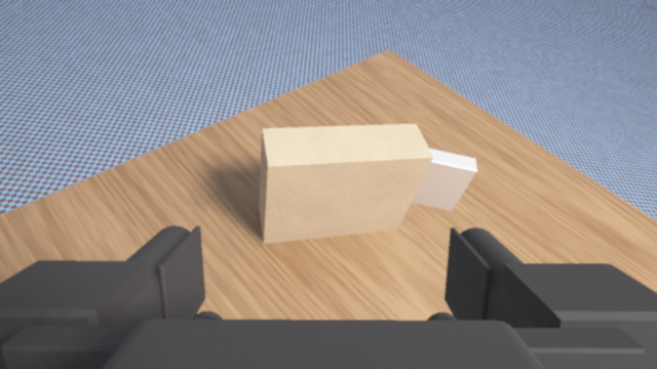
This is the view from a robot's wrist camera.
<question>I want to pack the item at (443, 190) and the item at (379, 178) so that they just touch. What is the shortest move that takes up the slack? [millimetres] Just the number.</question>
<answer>29</answer>
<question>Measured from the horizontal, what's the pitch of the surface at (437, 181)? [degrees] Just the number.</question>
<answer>90</answer>
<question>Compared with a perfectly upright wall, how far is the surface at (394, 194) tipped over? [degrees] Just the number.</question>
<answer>0</answer>
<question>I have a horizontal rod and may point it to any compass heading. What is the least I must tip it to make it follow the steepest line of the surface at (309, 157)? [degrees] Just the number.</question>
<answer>0</answer>
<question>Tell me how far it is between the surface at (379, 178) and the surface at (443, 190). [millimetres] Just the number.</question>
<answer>138</answer>
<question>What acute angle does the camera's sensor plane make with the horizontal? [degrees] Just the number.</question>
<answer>42</answer>
